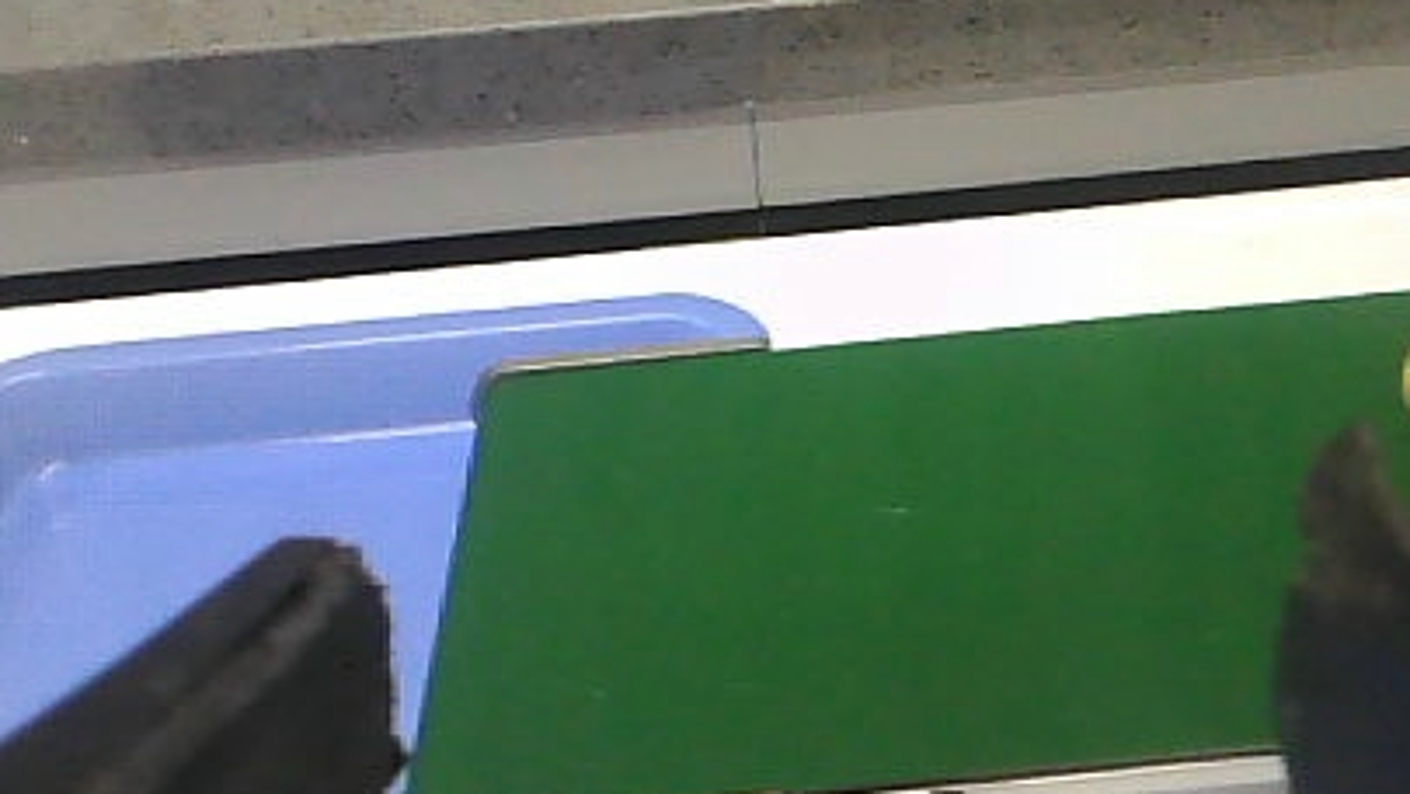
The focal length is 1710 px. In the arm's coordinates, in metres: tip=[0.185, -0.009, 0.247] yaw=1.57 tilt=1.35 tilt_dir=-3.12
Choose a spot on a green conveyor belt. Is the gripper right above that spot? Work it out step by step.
Green conveyor belt: pixel (962, 558)
Spot straight below the gripper: below the picture
Gap right in the picture ~ 0.020 m
Gap up in the picture ~ 0.204 m
Picture right, in the arm's axes = (cos(yaw), sin(yaw)) = (cos(1.57), sin(1.57)) = (0.001, 1.000)
Picture up, in the arm's axes = (-sin(yaw), cos(yaw)) = (-1.000, 0.001)
Move = gap right * picture right + gap up * picture up = 0.020 * (0.001, 1.000) + 0.204 * (-1.000, 0.001) = (-0.204, 0.020) m
New position = tip + move = (0.185, -0.009) + (-0.204, 0.020) = (-0.019, 0.011) m
Distance to move = sqrt((-0.204)**2 + 0.020**2) = 0.205 m
Lined up (within 0.02 m)? 0.205 >= 0.02, so no
